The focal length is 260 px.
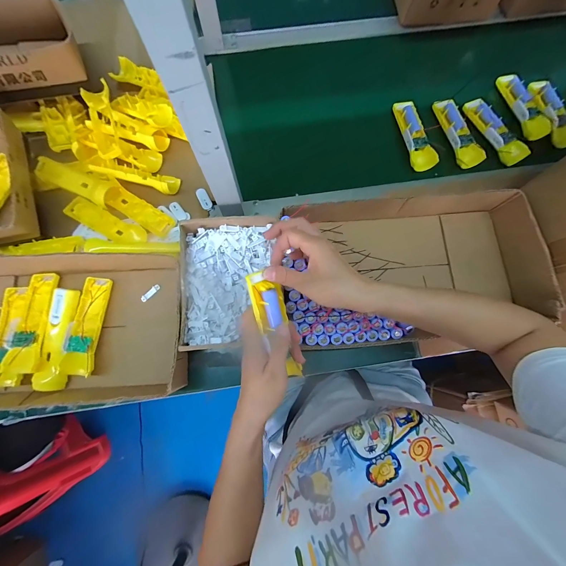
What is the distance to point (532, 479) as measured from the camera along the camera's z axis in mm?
199

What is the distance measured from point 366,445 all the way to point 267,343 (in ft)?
0.506

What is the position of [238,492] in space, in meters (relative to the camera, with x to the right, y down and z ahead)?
(-0.052, 0.245, 0.306)

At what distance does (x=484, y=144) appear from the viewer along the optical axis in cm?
55.0

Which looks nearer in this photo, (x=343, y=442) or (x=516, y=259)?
(x=343, y=442)

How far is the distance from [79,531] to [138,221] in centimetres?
133.0

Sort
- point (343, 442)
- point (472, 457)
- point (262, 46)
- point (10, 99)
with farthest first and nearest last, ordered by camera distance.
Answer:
1. point (262, 46)
2. point (10, 99)
3. point (343, 442)
4. point (472, 457)

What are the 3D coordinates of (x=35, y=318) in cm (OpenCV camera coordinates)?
(-40.8, 5.9, 43.1)

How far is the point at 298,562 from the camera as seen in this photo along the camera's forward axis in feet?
0.678

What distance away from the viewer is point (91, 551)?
3.378 ft

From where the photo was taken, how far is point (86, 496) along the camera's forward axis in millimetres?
1044

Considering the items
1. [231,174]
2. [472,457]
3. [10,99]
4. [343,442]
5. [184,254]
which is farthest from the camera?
[10,99]

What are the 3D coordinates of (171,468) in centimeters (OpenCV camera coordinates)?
(-41.8, 69.7, 98.2)

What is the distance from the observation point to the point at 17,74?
46.0cm

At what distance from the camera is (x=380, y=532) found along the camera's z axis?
207 mm

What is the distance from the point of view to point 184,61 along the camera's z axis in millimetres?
226

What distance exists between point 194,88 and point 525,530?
44.0cm

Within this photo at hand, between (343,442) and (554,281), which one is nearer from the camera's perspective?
(343,442)

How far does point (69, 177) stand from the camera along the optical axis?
48.9 centimetres

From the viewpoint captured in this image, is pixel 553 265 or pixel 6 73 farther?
pixel 6 73

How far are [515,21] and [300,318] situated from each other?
2.916 ft

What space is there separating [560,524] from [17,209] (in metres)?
0.711

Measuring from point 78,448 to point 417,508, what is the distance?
1.236 meters
